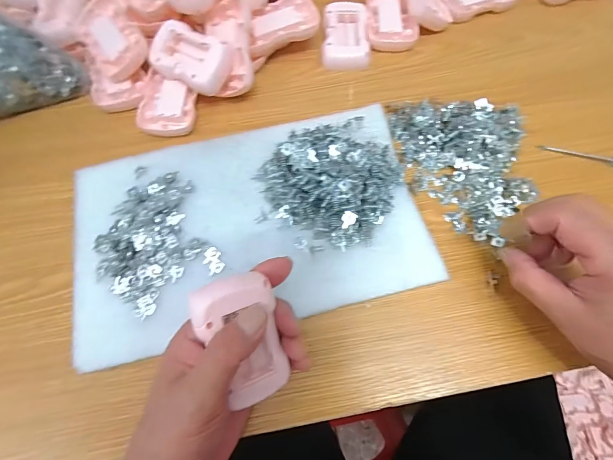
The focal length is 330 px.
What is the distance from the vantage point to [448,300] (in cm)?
27.8

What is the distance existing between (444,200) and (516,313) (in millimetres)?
115

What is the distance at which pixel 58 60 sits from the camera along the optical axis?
1.085 ft

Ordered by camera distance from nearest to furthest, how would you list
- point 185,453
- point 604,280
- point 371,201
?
point 185,453
point 604,280
point 371,201

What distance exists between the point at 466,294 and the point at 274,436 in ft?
0.938

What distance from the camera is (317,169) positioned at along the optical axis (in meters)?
0.287

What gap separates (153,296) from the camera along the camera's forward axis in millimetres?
277

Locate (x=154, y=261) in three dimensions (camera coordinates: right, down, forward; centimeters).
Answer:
(-13.1, 2.7, 28.4)

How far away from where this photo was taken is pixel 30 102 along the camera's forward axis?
35.0cm

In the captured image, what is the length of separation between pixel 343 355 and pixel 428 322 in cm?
7.5

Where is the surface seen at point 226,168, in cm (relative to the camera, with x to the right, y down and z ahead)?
(-7.6, -5.9, 31.6)

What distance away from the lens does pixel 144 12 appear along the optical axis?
34.5 centimetres

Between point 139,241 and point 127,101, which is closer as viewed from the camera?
point 139,241

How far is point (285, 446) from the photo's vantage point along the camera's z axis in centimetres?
40.1

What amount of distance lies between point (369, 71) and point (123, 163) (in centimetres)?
27.7

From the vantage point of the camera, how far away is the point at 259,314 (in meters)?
0.197

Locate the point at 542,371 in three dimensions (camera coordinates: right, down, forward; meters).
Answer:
(0.189, 0.114, 0.264)

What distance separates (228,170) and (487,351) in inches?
10.84

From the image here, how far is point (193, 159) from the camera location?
0.321 m

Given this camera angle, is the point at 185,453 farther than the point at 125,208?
No

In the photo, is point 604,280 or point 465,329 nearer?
point 604,280

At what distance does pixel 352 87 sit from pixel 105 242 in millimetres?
290

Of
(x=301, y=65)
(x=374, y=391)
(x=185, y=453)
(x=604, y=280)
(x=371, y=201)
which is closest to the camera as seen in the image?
(x=185, y=453)
